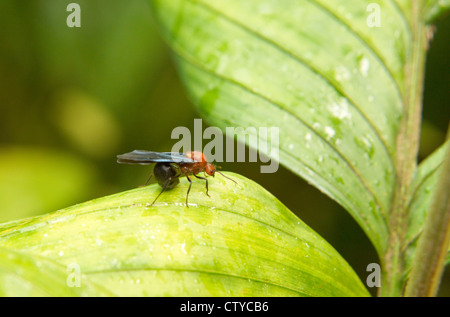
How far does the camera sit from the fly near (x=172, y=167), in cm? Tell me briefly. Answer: The camera is 9.0 cm from the fly near (x=172, y=167).
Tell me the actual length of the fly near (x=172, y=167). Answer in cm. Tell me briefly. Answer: Around 1.5 cm long.
